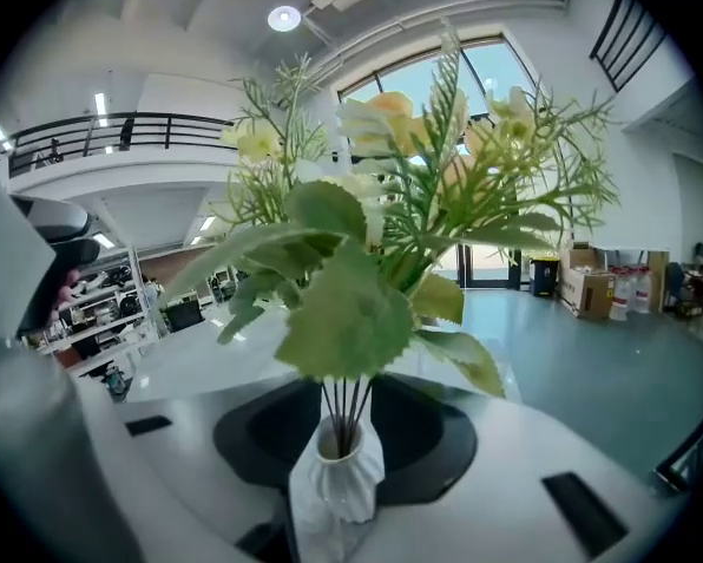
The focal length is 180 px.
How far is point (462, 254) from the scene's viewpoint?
2.770m

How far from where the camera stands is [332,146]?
10.535 feet

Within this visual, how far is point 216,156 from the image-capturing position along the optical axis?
2.121 metres

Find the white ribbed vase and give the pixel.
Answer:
(337, 489)

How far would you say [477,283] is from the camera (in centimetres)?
272.8

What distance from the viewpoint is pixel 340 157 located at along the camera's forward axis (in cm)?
317.7

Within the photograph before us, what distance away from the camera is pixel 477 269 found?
268.4 cm
